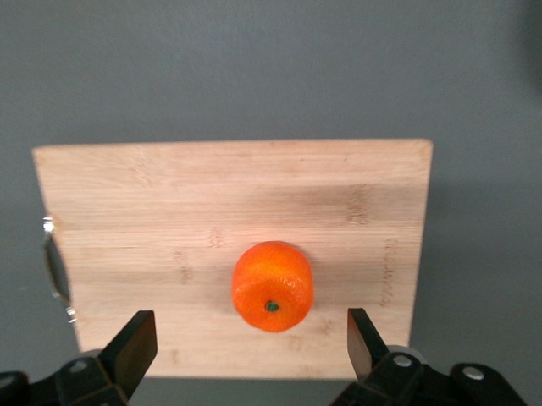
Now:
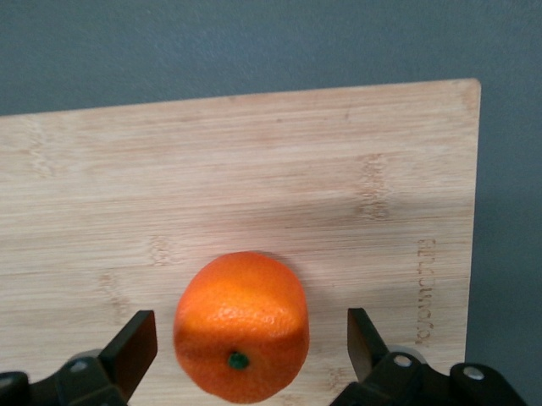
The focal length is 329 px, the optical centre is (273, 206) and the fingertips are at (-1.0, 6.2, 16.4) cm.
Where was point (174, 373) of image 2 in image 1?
[219, 317]
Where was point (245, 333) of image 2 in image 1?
[277, 291]
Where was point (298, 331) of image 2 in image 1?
[308, 292]
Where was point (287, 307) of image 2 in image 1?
[302, 278]
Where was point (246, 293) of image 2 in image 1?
[279, 268]
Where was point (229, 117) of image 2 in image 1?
[269, 156]
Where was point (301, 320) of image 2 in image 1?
[310, 286]
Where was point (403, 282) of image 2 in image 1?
[374, 265]
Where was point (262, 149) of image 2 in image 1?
[290, 177]
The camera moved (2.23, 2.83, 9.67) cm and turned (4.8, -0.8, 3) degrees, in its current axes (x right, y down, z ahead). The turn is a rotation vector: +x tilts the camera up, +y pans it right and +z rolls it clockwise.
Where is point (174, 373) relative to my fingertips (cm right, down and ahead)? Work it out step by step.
In image 1: (219, 317)
Lens distortion: small
With the camera's turn undone = (219, 317) rotated by (-4.8, 0.8, -3) degrees = (229, 351)
Disparity in x = 229 - 174 = 55 px
Pixels from centre = 229 - 273 = -44 px
Depth = (focal length * move right - pixels from centre * move ahead) / disparity = (329 * 2.23 - (-44) * 9.67) / 55 = (733.67 - (-425.48)) / 55 = 1159.15 / 55 = 21.1 cm
Right of the camera = (x - centre x) * depth / focal length = (174 - 273) * 21.1 / 329 = -6.3 cm
Down from the camera = (y - centre y) * depth / focal length = (373 - 206) * 21.1 / 329 = 10.7 cm
From the fingertips = (right, down, depth) - fingertips = (-6.3, 10.7, 21.1) - (-1.0, 6.2, 16.4) = (-5.3, 4.5, 4.7) cm
Would the fingertips close on that exact spot? no
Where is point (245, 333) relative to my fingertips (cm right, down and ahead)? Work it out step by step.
In image 1: (277, 291)
Lens distortion: small
With the camera's turn undone = (277, 291) rotated by (-4.8, 0.8, -3) degrees = (287, 321)
Disparity in x = 287 - 245 = 42 px
Pixels from centre = 287 - 273 = 14 px
Depth = (focal length * move right - pixels from centre * move ahead) / disparity = (329 * 2.23 - 14 * 9.67) / 42 = (733.67 - 135.38) / 42 = 598.29 / 42 = 14.2 cm
Right of the camera = (x - centre x) * depth / focal length = (245 - 273) * 14.2 / 329 = -1.2 cm
Down from the camera = (y - centre y) * depth / focal length = (333 - 206) * 14.2 / 329 = 5.5 cm
From the fingertips = (right, down, depth) - fingertips = (-1.2, 5.5, 14.2) - (-1.0, 6.2, 16.4) = (-0.2, -0.7, -2.2) cm
Would the fingertips close on that exact spot? yes
